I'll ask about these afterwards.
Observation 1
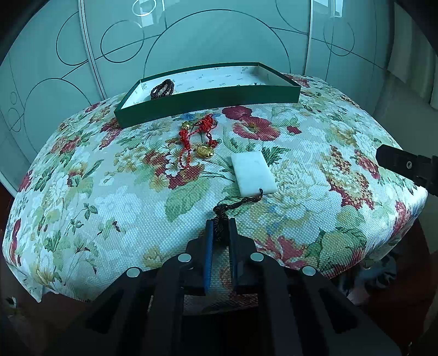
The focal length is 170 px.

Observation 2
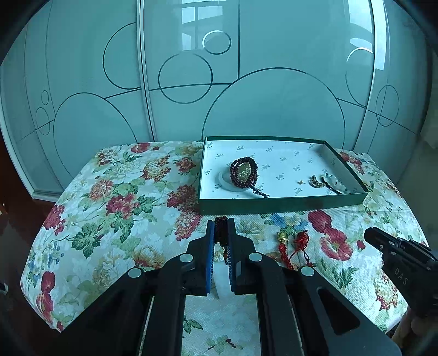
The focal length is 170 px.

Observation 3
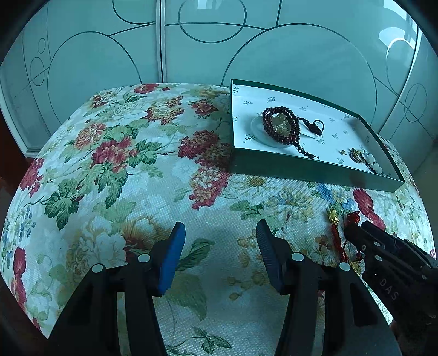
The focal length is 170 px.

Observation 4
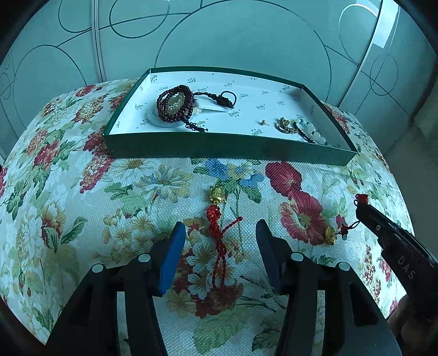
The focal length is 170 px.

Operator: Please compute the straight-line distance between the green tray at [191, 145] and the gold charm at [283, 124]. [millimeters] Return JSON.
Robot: {"value_mm": 152}
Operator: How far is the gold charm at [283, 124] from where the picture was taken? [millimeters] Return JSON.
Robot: {"value_mm": 233}
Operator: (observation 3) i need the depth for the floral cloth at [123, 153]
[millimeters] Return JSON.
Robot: {"value_mm": 184}
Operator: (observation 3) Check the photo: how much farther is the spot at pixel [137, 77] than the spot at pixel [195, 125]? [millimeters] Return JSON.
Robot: {"value_mm": 127}
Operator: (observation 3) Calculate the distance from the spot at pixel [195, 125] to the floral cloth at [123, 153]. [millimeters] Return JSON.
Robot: {"value_mm": 106}
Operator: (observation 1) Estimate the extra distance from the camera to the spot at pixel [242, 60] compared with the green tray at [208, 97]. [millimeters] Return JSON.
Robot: {"value_mm": 187}
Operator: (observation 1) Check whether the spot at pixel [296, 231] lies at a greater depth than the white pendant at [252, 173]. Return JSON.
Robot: {"value": false}
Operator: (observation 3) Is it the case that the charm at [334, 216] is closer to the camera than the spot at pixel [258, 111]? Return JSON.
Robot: {"value": true}
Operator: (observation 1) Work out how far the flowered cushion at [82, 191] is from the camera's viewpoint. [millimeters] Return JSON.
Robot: {"value_mm": 162}
